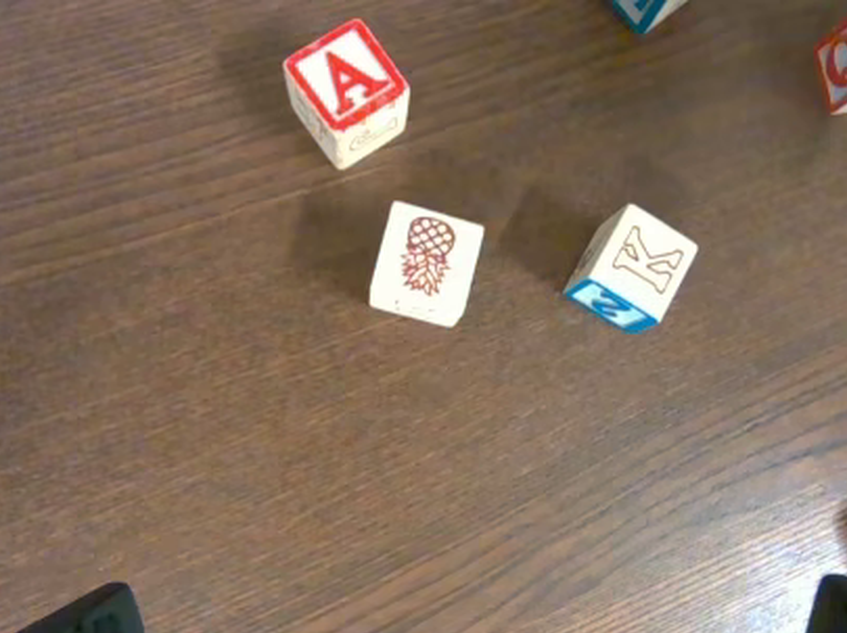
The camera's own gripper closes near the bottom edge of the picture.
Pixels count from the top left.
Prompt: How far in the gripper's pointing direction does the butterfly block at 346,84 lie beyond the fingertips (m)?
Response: 0.167 metres

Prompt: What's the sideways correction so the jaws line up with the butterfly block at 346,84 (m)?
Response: 0.043 metres left

